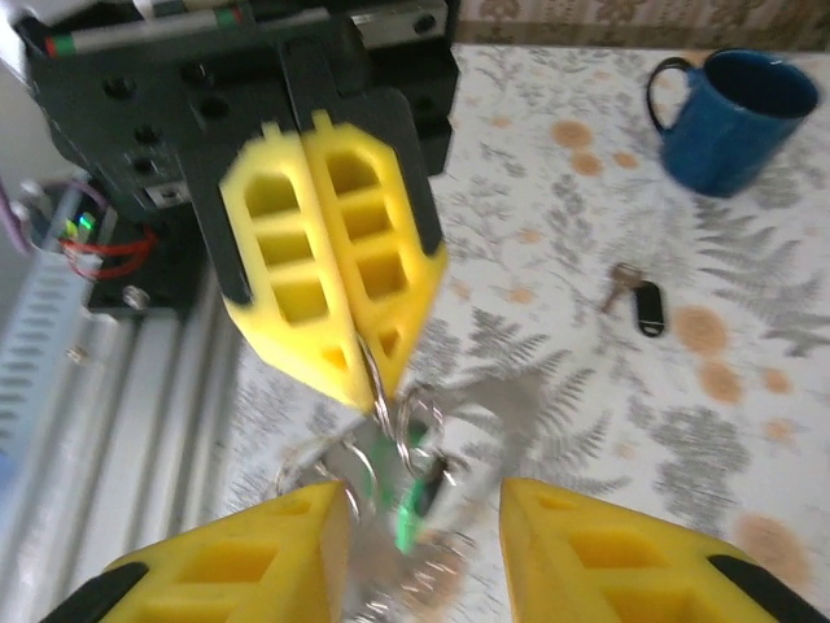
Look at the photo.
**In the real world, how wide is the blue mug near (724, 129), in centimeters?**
approx. 11.3 centimeters

